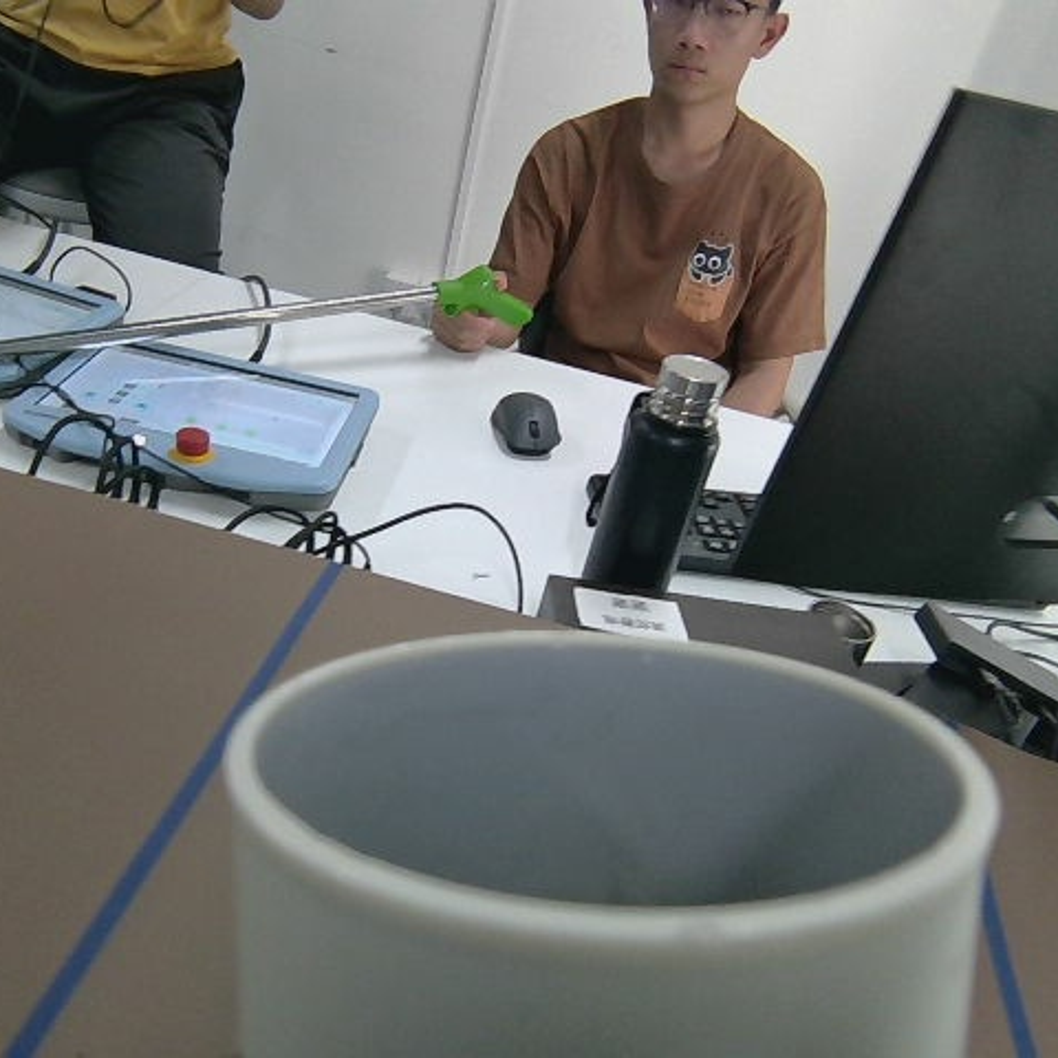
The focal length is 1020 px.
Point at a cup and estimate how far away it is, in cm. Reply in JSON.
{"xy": [519, 843], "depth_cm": 15.4}
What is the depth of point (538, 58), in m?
2.26
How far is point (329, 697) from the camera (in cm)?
13.7
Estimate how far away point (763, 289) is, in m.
1.51
